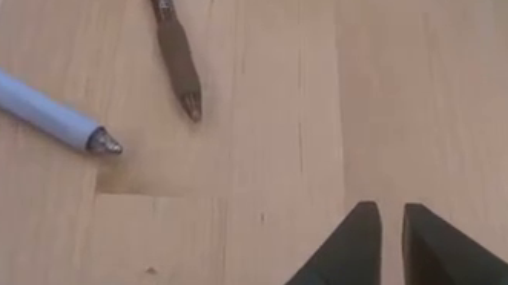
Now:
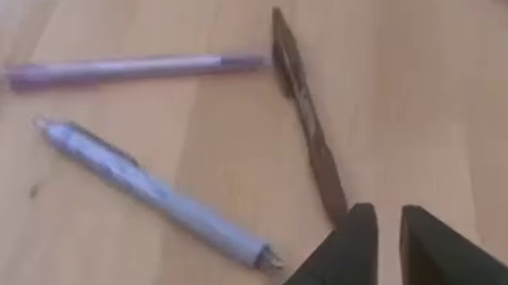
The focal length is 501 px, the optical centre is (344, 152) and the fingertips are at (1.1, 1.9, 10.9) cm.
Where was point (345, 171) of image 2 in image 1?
[198, 51]
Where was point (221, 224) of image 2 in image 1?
[45, 103]
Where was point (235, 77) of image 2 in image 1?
out of view
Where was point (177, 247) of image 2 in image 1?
out of view
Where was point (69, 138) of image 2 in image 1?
out of view
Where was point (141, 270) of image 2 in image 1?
out of view
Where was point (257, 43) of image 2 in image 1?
out of view
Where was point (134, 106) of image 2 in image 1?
out of view
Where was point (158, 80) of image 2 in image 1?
out of view
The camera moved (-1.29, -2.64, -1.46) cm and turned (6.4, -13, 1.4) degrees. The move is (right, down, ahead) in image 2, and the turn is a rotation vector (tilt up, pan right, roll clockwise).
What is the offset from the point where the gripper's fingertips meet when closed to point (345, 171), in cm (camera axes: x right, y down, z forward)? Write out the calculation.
Same point in image 1: (198, 51)
Lens distortion: small
Without the rotation = (198, 51) rotated by (-6.4, 13, -1.4) degrees = (315, 113)
Disparity in y = 113 − 171 = -58 px
Pixels from centre = 113 − 152 = -39 px
Depth = (focal length × move down − pixels from centre × move ahead) ÷ disparity = (501 × (-2.64) − (-39) × (-1.46)) ÷ (-58) = (-1322.64 − 56.94) ÷ (-58) = -1379.58 ÷ (-58) = 23.8 cm
Right of the camera = (x − centre x) × depth ÷ focal length = (345 − 344) × 23.8 ÷ 501 = 0.0 cm
Down from the camera = (y − centre y) × depth ÷ focal length = (171 − 152) × 23.8 ÷ 501 = 0.9 cm
From the fingertips = (right, down, depth) − fingertips = (0.0, 0.9, 23.8) − (1.1, 1.9, 10.9) = (-1.1, -1.0, 12.9) cm
Between the fingers? no
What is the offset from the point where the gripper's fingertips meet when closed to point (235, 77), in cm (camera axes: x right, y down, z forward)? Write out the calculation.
Same point in image 1: out of view, so can't triangulate
Depth ≈ 27.1 cm
Right of the camera = (x − centre x) × depth ÷ focal length = (235 − 344) × 27.1 ÷ 501 = -5.9 cm
Down from the camera = (y − centre y) × depth ÷ focal length = (77 − 152) × 27.1 ÷ 501 = -4.1 cm
From the fingertips = (right, down, depth) − fingertips = (-5.9, -4.1, 27.1) − (1.1, 1.9, 10.9) = (-7.0, -6.0, 16.2) cm
Between the fingers? no
